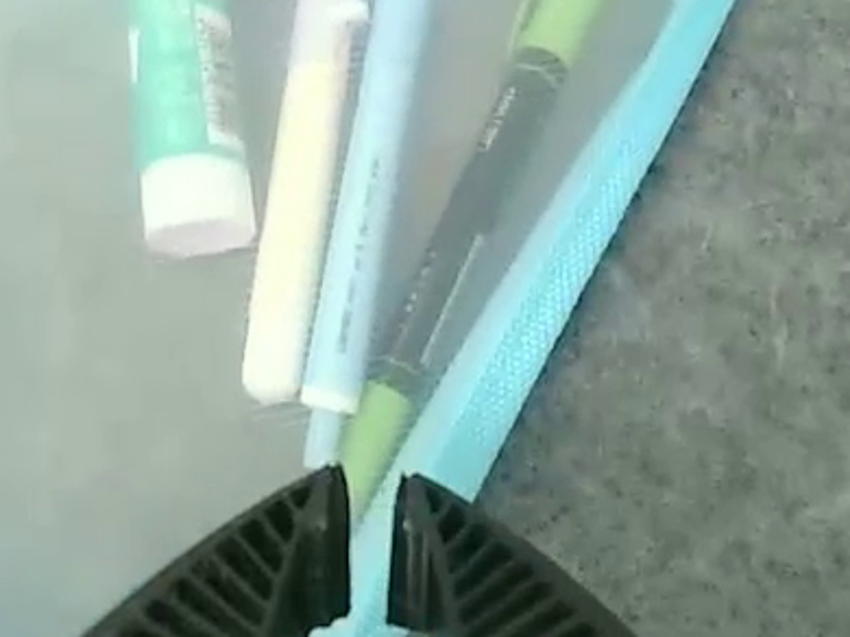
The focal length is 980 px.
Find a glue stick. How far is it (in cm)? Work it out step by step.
Location: (186, 118)
Edge pixels: (129, 44), (233, 32)
Span in the image = sqrt((233 - 129)^2 + (44 - 32)^2) = 105 px
Actual span ≈ 2.1 cm
Depth = focal length * actual span / span in the image = 980 * 2.1 / 105 = 19.6 cm
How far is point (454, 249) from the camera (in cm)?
20.2
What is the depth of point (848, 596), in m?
0.193
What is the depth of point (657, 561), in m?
0.191
